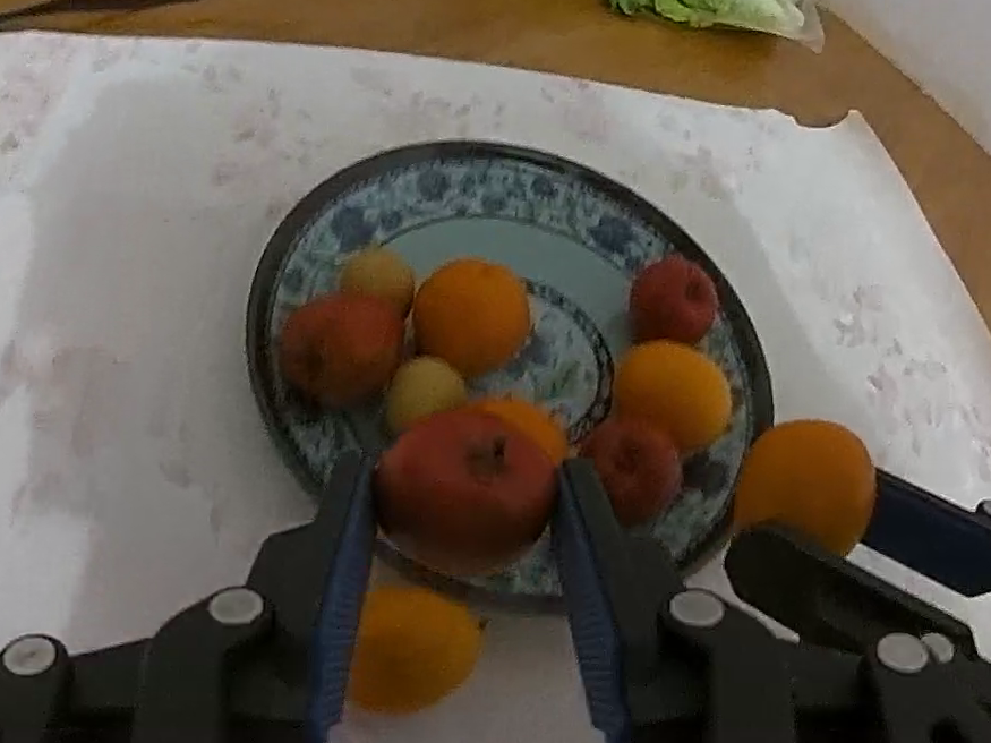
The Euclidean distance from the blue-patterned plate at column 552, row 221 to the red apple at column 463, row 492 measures 0.18 meters.
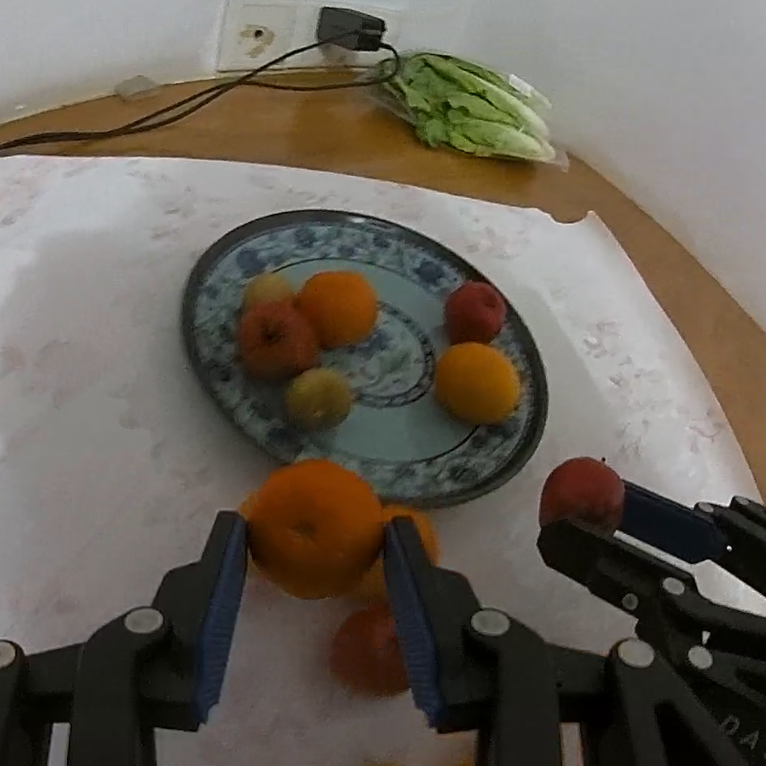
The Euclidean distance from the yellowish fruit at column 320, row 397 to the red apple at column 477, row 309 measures 0.10 meters.
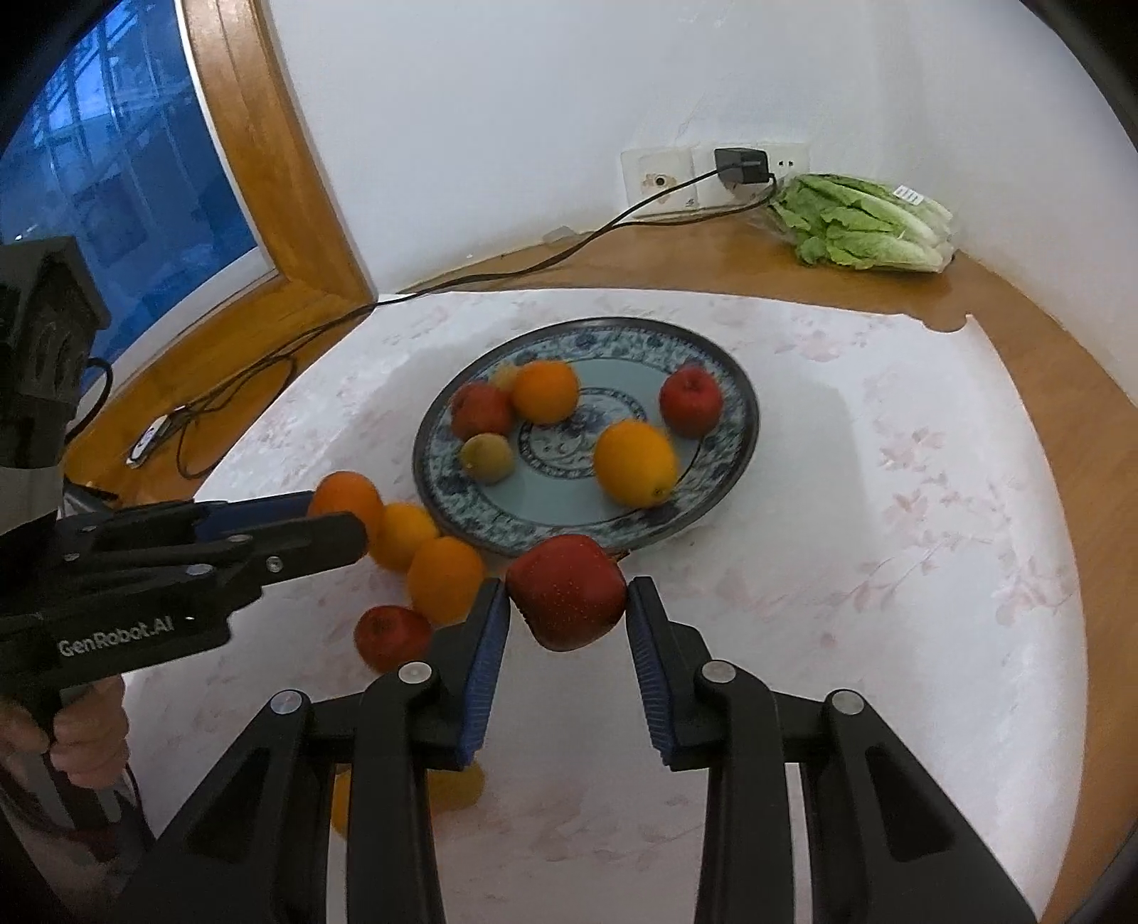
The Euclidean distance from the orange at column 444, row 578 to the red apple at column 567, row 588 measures 0.07 meters.
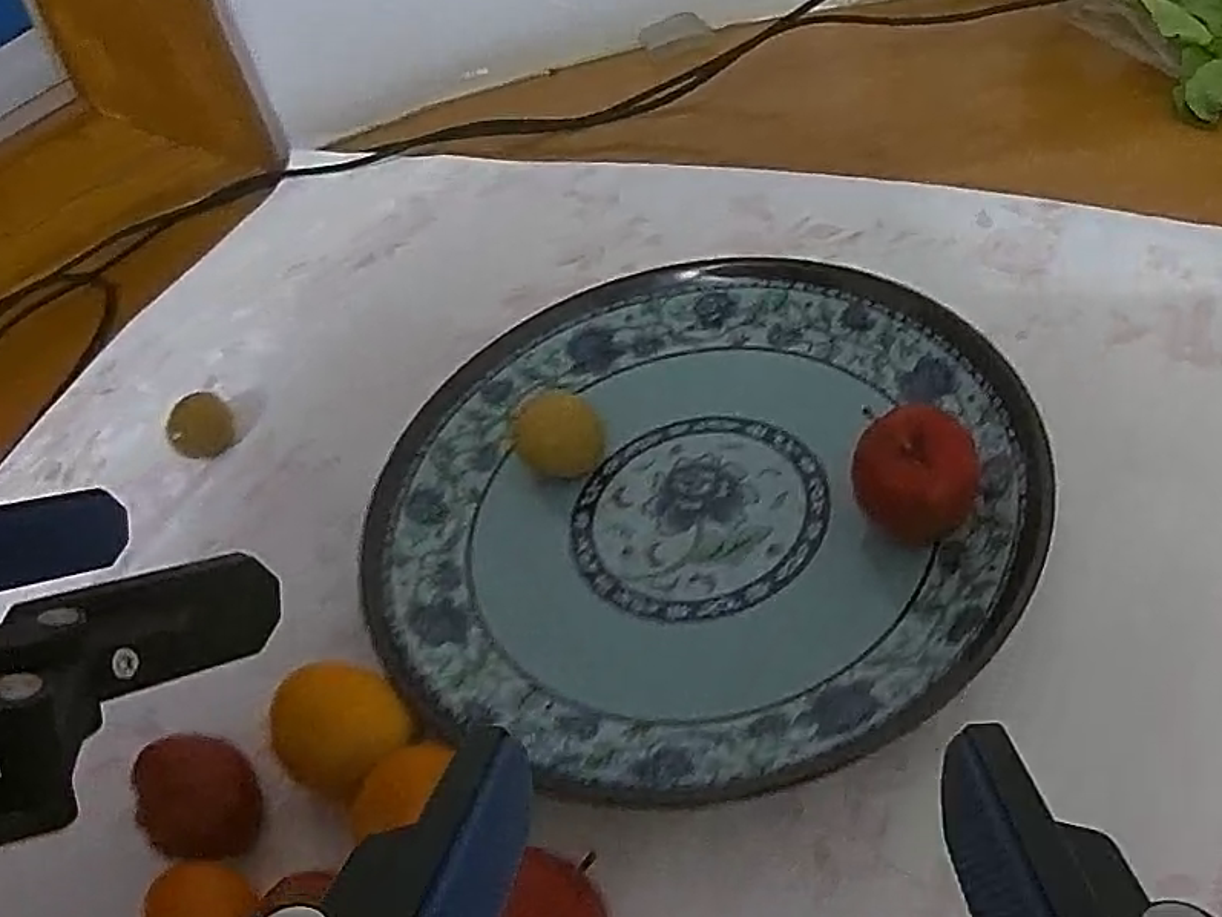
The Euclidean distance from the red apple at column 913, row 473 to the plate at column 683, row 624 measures 0.06 meters.
